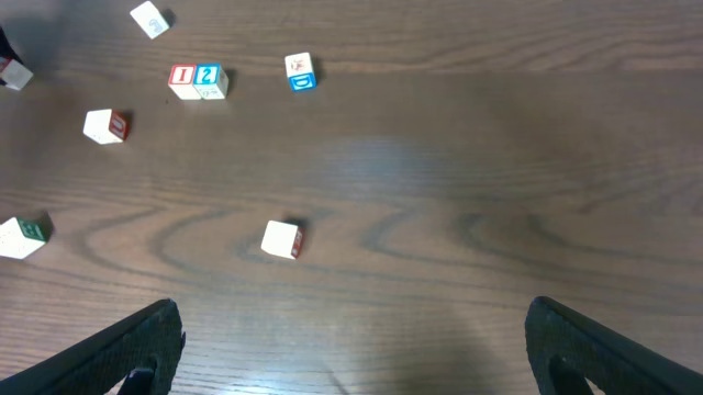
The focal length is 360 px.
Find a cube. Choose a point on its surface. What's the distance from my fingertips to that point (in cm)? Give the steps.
Where the fingertips would meet: at (347, 326), depth ~ 9.5 cm
Cube: at (281, 243), depth ~ 35.2 cm
Ahead = object depth - fingertip depth = 35.2 - 9.5 = 25.7 cm
Right of the fingertips ~ -6.5 cm
Down from the fingertips ~ 1.2 cm
Straight-line distance = sqrt(ahead**2 + right**2 + down**2) = sqrt(25.7**2 + (-6.5)**2 + 1.2**2) = 26.5 cm
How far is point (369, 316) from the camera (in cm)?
35.0
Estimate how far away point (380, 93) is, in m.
0.433
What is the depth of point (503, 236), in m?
0.365
